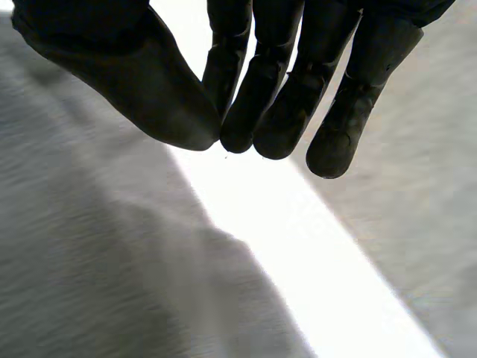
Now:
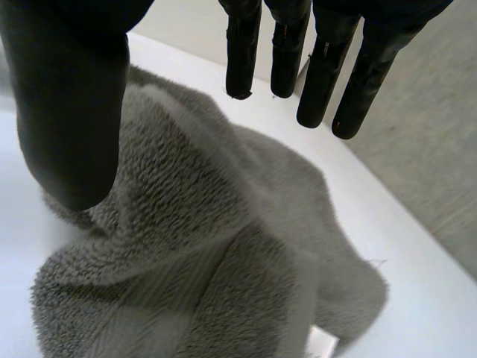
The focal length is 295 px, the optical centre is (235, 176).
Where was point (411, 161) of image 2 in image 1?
[386, 216]
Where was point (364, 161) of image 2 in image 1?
[332, 208]
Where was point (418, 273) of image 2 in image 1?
out of view
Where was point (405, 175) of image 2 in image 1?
[377, 231]
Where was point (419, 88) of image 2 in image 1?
[399, 138]
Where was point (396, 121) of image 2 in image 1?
[371, 169]
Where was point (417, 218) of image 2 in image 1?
[389, 282]
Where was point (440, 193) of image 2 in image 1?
[417, 257]
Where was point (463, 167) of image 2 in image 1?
[444, 231]
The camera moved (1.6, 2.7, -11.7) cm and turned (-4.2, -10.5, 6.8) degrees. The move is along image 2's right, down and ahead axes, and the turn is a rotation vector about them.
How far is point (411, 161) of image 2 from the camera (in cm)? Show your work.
Same point in image 1: (386, 216)
Lens distortion: small
Corrected for the turn = (386, 216) rotated by (4.2, 10.5, -6.8) degrees = (464, 174)
Shift in x = 464 - 411 = 53 px
Pixels from centre = 464 - 235 = 229 px
Depth = (focal length * move right - pixels from centre * move ahead) / shift = (295 * 1.6 - 229 * (-11.7)) / 53 = (472 - (-2679.3)) / 53 = 3151.3 / 53 = 59.5 cm
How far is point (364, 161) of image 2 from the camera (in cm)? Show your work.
Same point in image 1: (332, 208)
Lens distortion: small
Corrected for the turn = (332, 208) rotated by (4.2, 10.5, -6.8) degrees = (398, 172)
Shift in x = 398 - 364 = 34 px
Pixels from centre = 398 - 235 = 163 px
Depth = (focal length * move right - pixels from centre * move ahead) / shift = (295 * 1.6 - 163 * (-11.7)) / 34 = (472 - (-1907.1)) / 34 = 2379.1 / 34 = 70.0 cm
